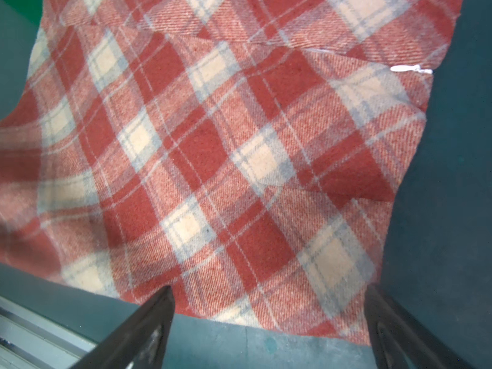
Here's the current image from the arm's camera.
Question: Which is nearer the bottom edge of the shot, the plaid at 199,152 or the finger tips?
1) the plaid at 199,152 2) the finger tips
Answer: 2)

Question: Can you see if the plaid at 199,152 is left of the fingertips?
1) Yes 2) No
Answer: 1)

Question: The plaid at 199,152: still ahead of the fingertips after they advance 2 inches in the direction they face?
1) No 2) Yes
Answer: 2)

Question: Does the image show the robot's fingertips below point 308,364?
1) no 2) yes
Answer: 1)

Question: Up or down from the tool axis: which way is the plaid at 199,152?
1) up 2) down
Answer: 1)

